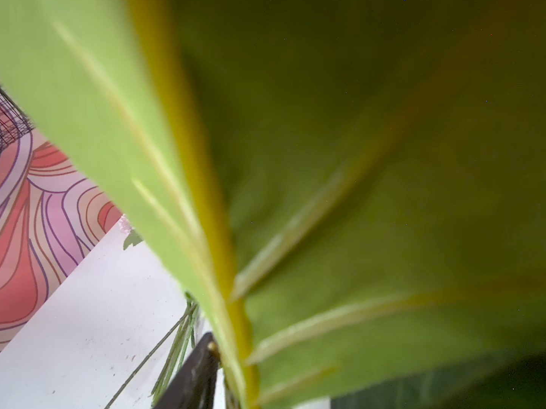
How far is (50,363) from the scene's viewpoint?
425mm

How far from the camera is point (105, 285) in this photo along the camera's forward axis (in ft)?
1.671

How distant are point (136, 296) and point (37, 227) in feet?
1.036

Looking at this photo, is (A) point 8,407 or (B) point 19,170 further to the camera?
(B) point 19,170

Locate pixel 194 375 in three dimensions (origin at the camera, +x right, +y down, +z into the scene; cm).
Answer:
(-2.1, 4.4, 7.0)

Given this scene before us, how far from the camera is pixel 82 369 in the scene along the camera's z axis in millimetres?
400

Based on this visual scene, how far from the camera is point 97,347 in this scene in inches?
16.47

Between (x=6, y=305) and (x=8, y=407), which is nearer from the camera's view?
(x=8, y=407)

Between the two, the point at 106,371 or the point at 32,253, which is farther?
the point at 32,253

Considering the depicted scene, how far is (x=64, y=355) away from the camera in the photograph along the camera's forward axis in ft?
1.402

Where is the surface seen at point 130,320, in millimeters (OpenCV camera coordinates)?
(-241, 184, 433)

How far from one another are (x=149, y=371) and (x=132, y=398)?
33mm

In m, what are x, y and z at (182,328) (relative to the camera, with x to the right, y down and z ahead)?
(-0.140, 0.178, 0.394)

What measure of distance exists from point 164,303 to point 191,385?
1.379 feet

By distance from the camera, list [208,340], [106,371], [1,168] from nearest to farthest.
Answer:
[208,340]
[106,371]
[1,168]

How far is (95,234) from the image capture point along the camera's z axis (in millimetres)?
673

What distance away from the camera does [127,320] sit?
0.434m

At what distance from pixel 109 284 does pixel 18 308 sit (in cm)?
23.0

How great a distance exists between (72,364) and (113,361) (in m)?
0.081

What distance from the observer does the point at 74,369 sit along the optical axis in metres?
0.403

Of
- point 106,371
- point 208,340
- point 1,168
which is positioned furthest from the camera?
point 1,168

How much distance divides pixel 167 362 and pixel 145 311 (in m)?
0.107

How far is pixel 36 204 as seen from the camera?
1.841ft
